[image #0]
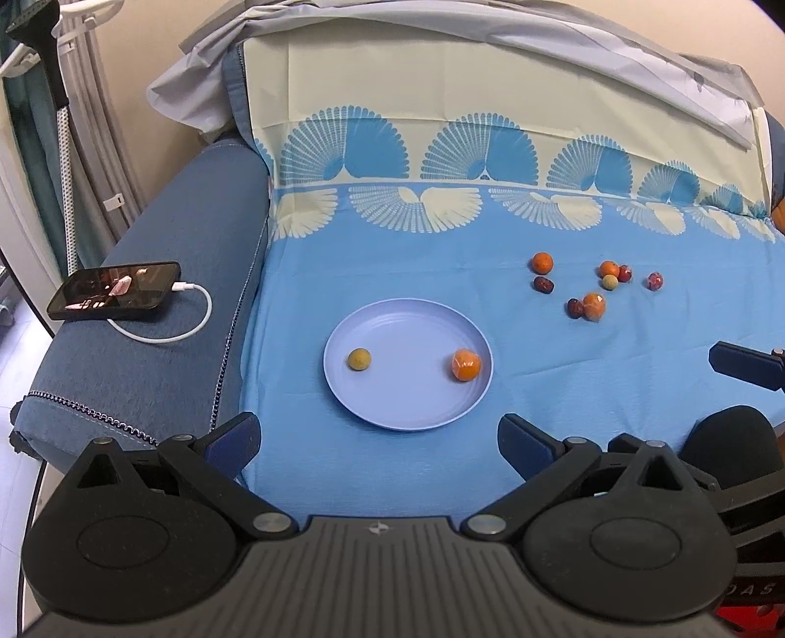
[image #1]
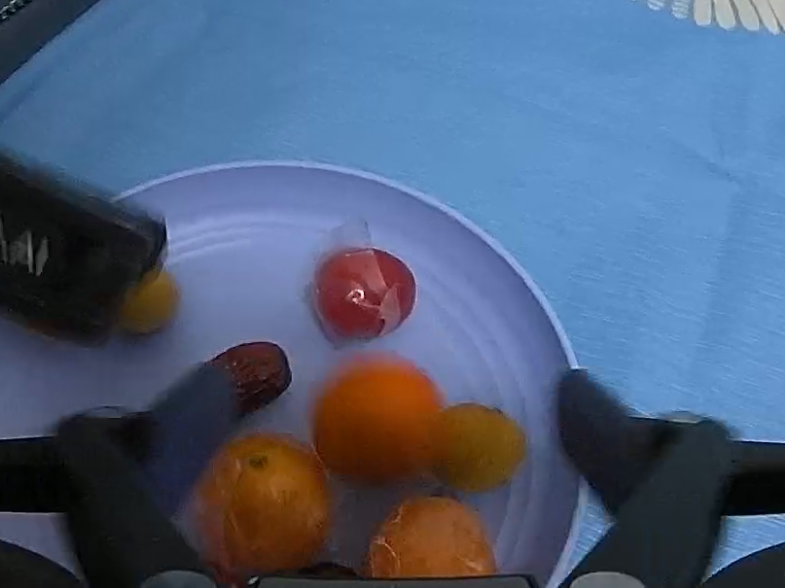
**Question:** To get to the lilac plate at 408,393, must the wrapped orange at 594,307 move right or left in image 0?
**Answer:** left

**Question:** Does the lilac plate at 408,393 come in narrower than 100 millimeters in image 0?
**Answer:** no

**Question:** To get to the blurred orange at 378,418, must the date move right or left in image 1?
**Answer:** right

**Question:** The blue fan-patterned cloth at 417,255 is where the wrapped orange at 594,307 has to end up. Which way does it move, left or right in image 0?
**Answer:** left

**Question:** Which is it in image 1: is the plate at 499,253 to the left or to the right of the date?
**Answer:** right

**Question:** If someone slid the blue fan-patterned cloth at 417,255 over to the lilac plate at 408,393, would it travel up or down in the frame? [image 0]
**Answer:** down

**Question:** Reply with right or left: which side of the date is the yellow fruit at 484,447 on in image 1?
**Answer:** right

